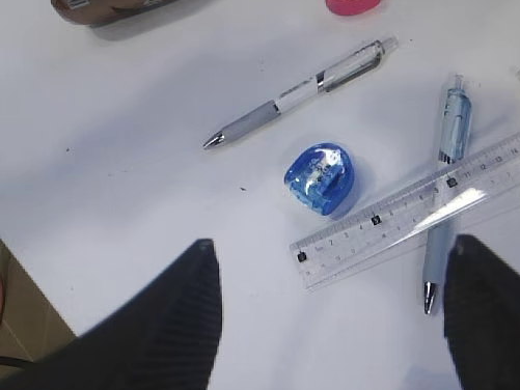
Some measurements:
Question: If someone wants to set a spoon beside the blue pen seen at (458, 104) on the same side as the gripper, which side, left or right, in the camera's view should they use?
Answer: Left.

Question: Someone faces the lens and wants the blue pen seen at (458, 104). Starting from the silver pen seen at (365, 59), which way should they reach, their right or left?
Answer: Left.

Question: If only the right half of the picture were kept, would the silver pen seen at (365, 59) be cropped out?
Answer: No.

